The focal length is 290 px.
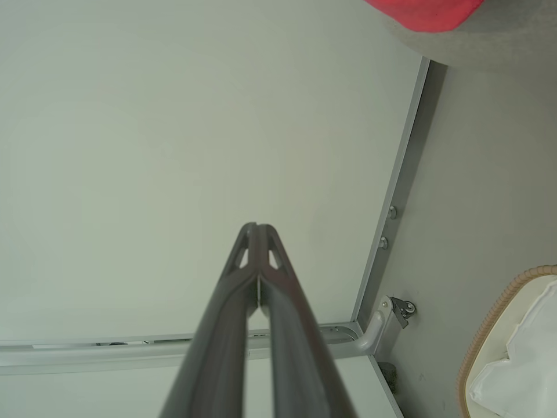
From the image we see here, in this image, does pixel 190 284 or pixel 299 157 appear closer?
pixel 299 157

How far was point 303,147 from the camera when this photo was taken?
0.65 metres

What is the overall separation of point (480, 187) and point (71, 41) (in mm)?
809

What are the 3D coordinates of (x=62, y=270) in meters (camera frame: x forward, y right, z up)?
(0.676, -0.558, -0.161)

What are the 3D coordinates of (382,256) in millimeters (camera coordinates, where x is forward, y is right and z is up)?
(921, 316, -147)

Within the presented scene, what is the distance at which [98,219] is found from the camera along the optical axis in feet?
2.08

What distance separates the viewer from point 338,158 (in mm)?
683

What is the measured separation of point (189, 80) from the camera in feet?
1.77

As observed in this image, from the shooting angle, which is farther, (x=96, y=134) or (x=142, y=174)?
(x=142, y=174)

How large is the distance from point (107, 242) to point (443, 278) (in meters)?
0.80

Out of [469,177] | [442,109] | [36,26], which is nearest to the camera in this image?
[36,26]

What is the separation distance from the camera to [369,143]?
67.9cm

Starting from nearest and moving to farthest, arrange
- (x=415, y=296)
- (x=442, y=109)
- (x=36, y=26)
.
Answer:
(x=36, y=26), (x=442, y=109), (x=415, y=296)

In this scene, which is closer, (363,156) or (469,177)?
(469,177)

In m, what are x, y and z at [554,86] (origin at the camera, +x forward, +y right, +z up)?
(0.439, 0.404, 0.180)

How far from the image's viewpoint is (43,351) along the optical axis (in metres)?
0.74

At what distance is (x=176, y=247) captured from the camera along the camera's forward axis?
71.3 centimetres

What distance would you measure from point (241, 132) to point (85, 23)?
34.2 centimetres

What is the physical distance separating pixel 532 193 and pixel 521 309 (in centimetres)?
20.8

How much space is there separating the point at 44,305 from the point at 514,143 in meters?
1.13

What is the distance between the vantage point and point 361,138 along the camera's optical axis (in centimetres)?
66.9

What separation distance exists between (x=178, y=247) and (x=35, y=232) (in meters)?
0.34

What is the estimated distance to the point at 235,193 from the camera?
67.4 centimetres
